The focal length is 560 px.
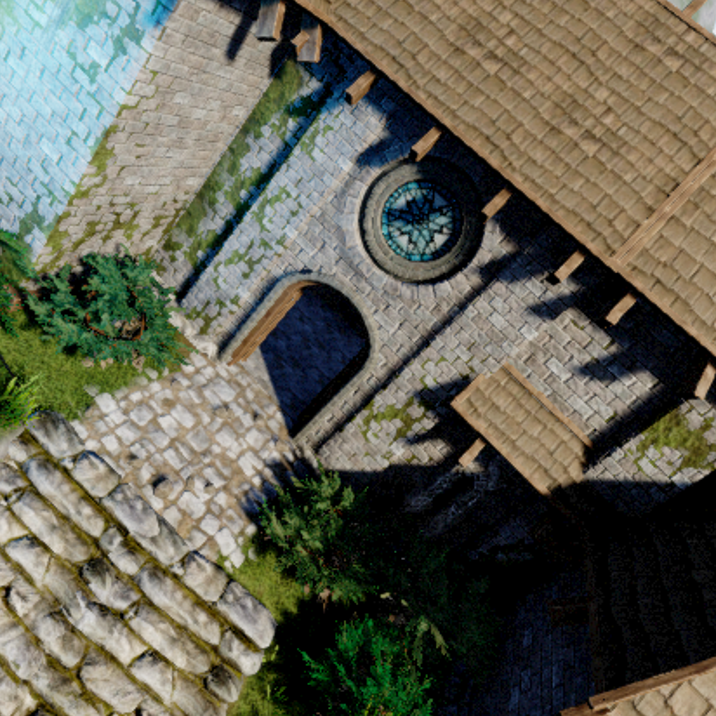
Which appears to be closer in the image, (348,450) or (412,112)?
(412,112)

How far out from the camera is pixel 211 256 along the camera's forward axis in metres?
10.2

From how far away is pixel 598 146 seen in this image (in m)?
7.90

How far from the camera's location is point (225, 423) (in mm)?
9723

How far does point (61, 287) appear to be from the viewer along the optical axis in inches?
310

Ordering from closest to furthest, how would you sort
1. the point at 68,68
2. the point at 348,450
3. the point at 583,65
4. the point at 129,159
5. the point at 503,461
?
the point at 68,68, the point at 129,159, the point at 583,65, the point at 503,461, the point at 348,450

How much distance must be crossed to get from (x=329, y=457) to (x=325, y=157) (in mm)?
5302

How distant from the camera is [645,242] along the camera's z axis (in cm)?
773

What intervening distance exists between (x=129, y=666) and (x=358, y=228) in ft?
22.8

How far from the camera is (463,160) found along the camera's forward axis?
26.9ft

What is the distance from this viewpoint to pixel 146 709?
7.13 meters

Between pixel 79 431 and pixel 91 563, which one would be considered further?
pixel 79 431

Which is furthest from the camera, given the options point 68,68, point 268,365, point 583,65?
point 268,365

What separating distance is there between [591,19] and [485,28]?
1.58 m

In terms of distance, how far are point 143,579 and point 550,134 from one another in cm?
823

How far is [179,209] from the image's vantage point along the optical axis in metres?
9.93

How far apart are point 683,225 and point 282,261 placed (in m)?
6.02

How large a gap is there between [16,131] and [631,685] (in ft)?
32.6

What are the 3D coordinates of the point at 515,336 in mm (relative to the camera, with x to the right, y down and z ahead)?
(2323, -391, 8686)

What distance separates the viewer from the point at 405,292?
9.07m

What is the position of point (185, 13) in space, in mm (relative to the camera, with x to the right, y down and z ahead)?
(-2100, -4195, 6119)

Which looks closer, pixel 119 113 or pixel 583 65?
pixel 119 113

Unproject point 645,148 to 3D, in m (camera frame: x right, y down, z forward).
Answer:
(3.99, -2.98, 7.92)
